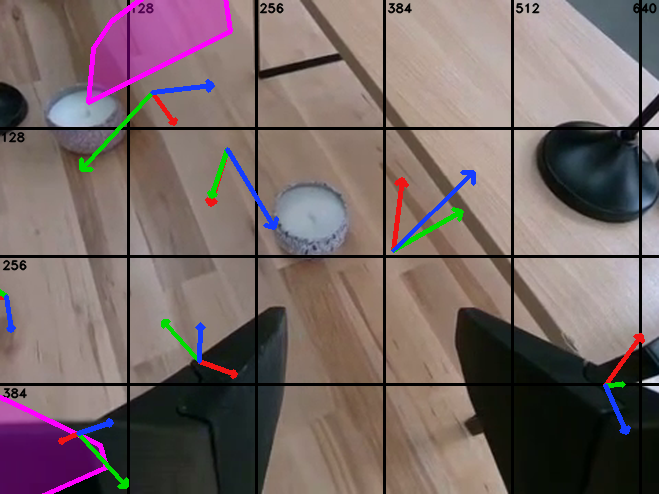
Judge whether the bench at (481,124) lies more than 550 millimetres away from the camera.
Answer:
no
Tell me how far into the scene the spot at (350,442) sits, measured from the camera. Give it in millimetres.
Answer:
about 305 millimetres
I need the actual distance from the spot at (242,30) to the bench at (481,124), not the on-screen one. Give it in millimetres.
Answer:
about 365 millimetres
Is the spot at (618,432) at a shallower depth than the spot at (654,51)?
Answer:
yes
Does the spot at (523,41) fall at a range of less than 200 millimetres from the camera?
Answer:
no
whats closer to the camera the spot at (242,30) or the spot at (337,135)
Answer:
the spot at (337,135)
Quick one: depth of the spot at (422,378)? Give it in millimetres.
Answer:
about 333 millimetres
